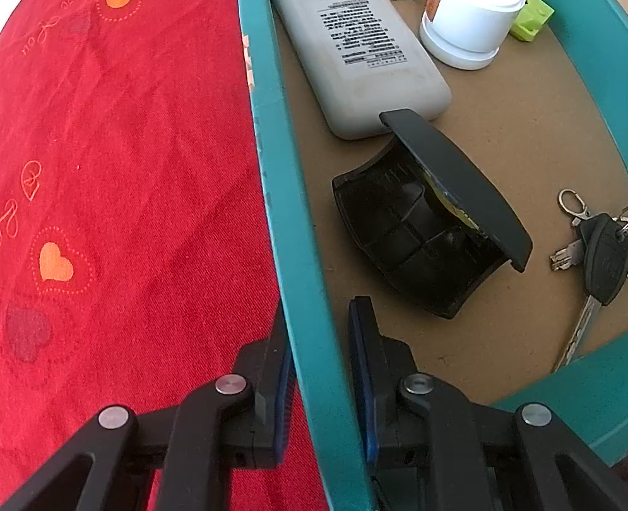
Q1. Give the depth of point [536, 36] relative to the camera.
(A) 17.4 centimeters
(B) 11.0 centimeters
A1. A

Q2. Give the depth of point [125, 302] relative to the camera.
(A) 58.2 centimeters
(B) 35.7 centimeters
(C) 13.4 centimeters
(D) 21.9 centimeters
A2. C

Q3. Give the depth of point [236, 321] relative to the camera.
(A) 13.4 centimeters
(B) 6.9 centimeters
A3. A

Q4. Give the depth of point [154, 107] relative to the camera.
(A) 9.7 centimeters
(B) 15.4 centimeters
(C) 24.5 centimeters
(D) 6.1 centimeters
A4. B

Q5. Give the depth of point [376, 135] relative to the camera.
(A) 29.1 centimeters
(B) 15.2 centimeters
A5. B

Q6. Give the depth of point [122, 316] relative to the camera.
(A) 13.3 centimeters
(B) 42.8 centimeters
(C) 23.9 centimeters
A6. A

